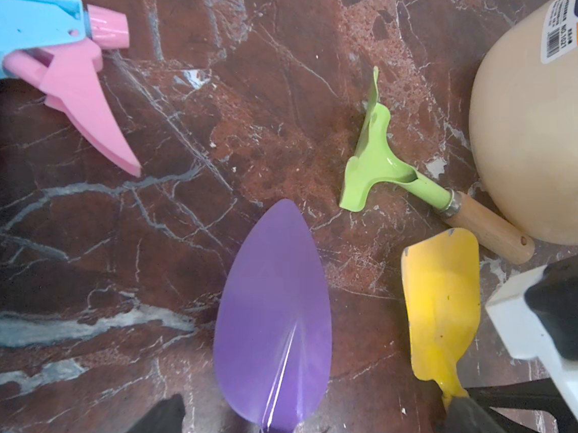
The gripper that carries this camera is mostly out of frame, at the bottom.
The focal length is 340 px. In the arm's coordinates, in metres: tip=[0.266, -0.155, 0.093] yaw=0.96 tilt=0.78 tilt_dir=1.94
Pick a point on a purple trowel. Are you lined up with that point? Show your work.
Purple trowel: pixel (273, 310)
Where the gripper would land if lowered vertically: (249, 370)
Gap right in the picture ≈ 0.011 m
Gap up in the picture ≈ 0.022 m
Picture right, in the arm's axes = (cos(yaw), sin(yaw)) = (cos(0.96), sin(0.96)) = (0.574, 0.819)
Picture up, in the arm's axes = (-sin(yaw), cos(yaw)) = (-0.819, 0.574)
Move = gap right × picture right + gap up × picture up = 0.011 × (0.574, 0.819) + 0.022 × (-0.819, 0.574) = (-0.012, 0.022) m
Target = tip + move = (0.266, -0.155) + (-0.012, 0.022) = (0.254, -0.133) m
Distance to move = √((-0.012)² + 0.022²) = 0.025 m
Lined up (within 0.02 m)? 0.025 ≥ 0.02, so no
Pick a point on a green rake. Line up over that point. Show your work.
Green rake: pixel (381, 163)
Where the gripper would land if lowered vertically: (249, 370)
Gap right in the picture ≈ 0.088 m
Gap up in the picture ≈ 0.103 m
Picture right, in the arm's axes = (cos(yaw), sin(yaw)) = (cos(0.96), sin(0.96)) = (0.574, 0.819)
Picture up, in the arm's axes = (-sin(yaw), cos(yaw)) = (-0.819, 0.574)
Move = gap right × picture right + gap up × picture up = 0.088 × (0.574, 0.819) + 0.103 × (-0.819, 0.574) = (-0.034, 0.131) m
Target = tip + move = (0.266, -0.155) + (-0.034, 0.131) = (0.232, -0.024) m
Distance to move = √((-0.034)² + 0.131²) = 0.135 m
Lined up already (within 0.02 m)? 0.135 ≥ 0.02, so no
